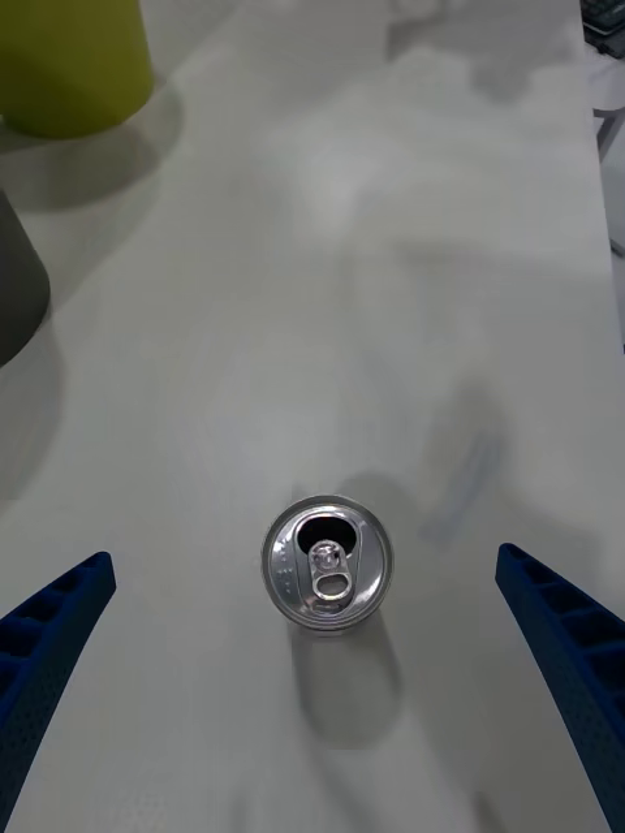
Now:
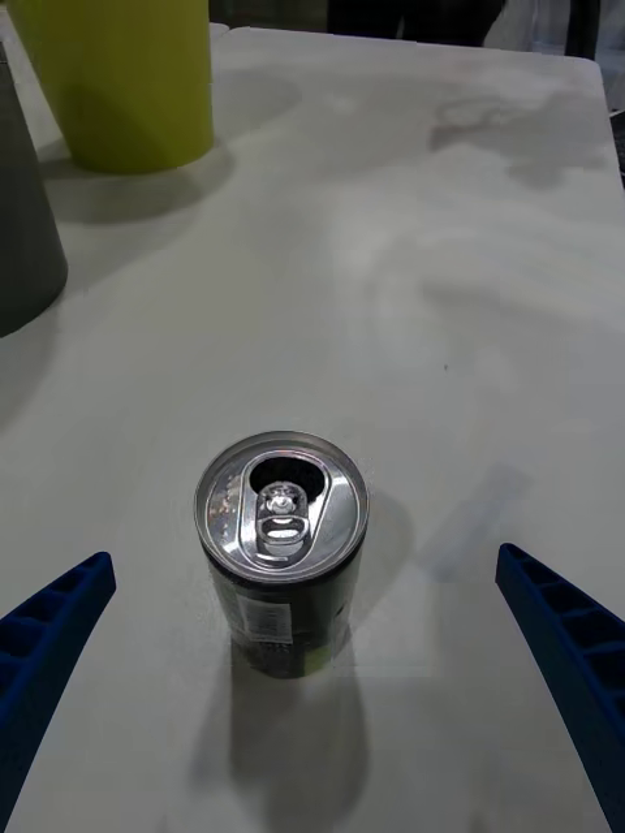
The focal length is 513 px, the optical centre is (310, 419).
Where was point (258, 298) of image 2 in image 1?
[242, 282]
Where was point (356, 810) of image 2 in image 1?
[399, 728]
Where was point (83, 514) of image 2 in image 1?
[137, 531]
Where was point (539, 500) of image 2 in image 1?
[519, 461]
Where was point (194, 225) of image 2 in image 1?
[159, 199]
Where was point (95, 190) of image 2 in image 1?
[44, 165]
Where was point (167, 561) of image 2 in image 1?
[219, 562]
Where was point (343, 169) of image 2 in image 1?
[298, 101]
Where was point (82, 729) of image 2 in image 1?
[187, 704]
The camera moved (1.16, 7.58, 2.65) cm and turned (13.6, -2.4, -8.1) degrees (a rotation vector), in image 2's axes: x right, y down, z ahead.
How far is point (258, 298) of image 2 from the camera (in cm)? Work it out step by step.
In image 1: (242, 282)
Lens distortion: small
With the camera's turn undone = (242, 282) rotated by (-13.6, 2.4, 8.1) degrees = (277, 400)
Parallax in y = 400 - 298 = 102 px
Pixels from centre = 400 - 419 = -19 px
Depth = (focal length · move down - pixels from centre · move ahead) / parallax = (513 · 7.58 - (-19) · 2.65) / 102 = (3888.54 - (-50.35)) / 102 = 3938.89 / 102 = 38.6 cm
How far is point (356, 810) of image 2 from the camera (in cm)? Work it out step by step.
In image 1: (399, 728)
Lens distortion: small
With the camera's turn undone = (399, 728) rotated by (-13.6, 2.4, 8.1) degrees = (378, 943)
Parallax in y = 943 - 810 = 133 px
Pixels from centre = 943 - 419 = 524 px
Depth = (focal length · move down - pixels from centre · move ahead) / parallax = (513 · 7.58 - 524 · 2.65) / 133 = (3888.54 - 1388.6) / 133 = 2499.94 / 133 = 18.8 cm
